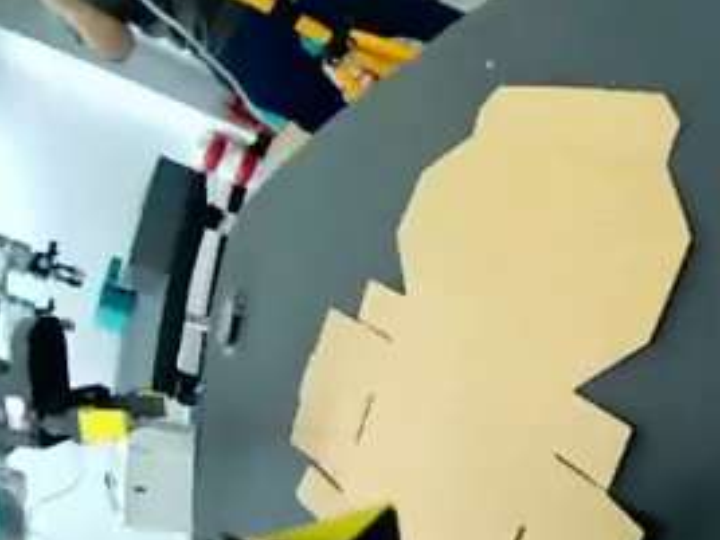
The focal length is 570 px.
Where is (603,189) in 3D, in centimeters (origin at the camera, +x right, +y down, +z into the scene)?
(14.4, -5.0, 31.3)

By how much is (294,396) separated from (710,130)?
48.2 centimetres

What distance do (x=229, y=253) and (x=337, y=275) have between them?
0.463 meters

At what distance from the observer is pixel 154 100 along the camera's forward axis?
11.458 ft

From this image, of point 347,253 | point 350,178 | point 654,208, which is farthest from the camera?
point 350,178

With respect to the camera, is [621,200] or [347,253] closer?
[621,200]

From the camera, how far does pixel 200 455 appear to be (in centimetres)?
88.7

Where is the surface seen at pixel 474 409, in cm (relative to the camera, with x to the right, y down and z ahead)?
(7.2, 9.1, 35.5)

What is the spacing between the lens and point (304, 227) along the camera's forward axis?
27.82 inches

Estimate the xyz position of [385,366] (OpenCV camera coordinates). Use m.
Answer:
(0.019, 0.078, 0.457)

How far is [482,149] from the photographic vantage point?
432mm

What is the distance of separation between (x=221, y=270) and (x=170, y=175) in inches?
29.68

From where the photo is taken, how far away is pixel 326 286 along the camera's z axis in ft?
1.974

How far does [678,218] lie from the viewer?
0.855 ft

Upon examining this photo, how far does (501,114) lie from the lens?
1.403 ft

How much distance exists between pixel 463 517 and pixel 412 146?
339 mm

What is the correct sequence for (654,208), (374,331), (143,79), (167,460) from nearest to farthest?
(654,208)
(374,331)
(167,460)
(143,79)

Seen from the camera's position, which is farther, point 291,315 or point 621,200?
point 291,315

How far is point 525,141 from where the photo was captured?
1.282 ft

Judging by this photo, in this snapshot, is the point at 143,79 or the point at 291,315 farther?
the point at 143,79

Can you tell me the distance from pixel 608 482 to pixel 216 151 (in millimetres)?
3814

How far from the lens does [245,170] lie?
384.9 cm

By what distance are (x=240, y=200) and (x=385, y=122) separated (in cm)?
346.6
